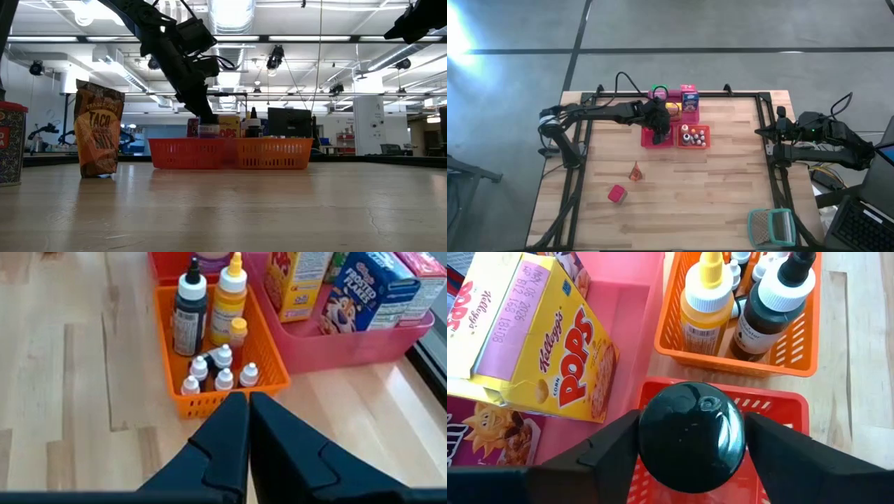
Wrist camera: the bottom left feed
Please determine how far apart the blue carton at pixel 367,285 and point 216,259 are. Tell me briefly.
The distance from the blue carton at pixel 367,285 to point 216,259 is 17.0 cm.
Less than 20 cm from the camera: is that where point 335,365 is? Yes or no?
no
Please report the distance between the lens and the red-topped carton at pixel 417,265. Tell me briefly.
From the lens, the red-topped carton at pixel 417,265 is about 39.4 cm away.
